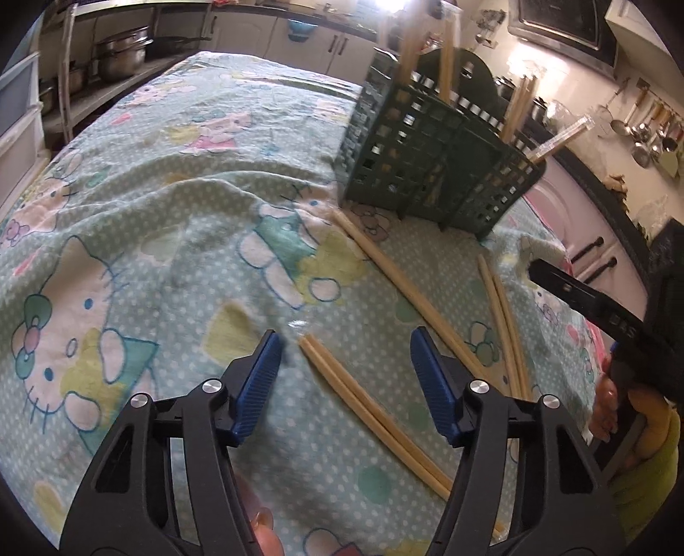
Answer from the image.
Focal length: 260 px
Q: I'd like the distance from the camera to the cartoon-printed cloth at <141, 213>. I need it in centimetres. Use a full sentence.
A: From where the picture was taken, the cartoon-printed cloth at <141, 213> is about 13 cm away.
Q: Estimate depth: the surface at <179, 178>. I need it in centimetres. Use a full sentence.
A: The depth of the surface at <179, 178> is 16 cm.
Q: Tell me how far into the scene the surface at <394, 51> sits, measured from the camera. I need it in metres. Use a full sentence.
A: The range from the camera to the surface at <394, 51> is 1.20 m.
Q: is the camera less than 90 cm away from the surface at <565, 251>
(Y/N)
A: Y
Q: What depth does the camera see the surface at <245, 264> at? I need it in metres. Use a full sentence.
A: In this image, the depth of the surface at <245, 264> is roughly 0.14 m.
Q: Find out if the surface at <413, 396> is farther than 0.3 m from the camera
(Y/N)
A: N
